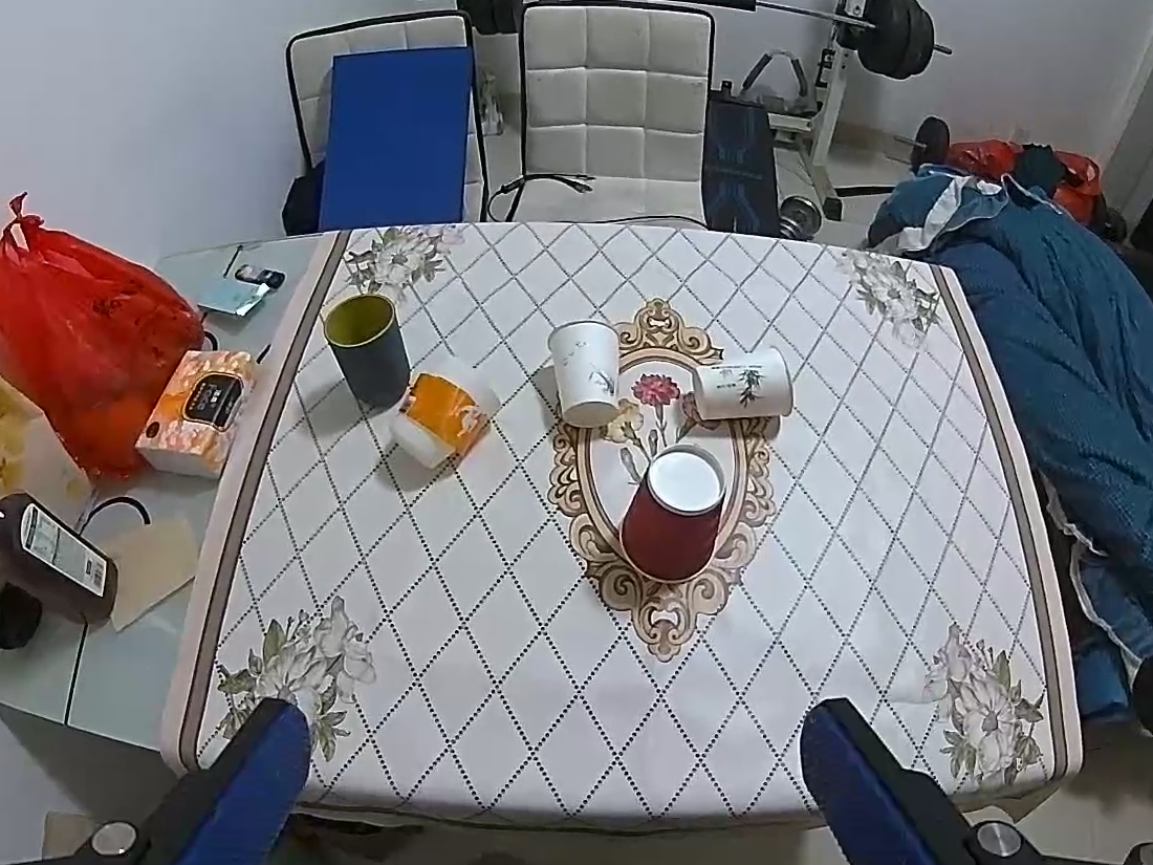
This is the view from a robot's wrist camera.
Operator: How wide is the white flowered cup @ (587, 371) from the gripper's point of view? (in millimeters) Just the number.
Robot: 61
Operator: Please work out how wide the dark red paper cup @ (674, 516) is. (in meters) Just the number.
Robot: 0.08
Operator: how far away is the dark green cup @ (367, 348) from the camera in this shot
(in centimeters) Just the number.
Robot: 58
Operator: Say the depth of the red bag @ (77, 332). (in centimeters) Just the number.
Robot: 54
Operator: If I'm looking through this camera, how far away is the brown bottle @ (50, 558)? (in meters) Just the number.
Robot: 0.46
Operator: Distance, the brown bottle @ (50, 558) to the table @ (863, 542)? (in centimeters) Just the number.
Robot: 79
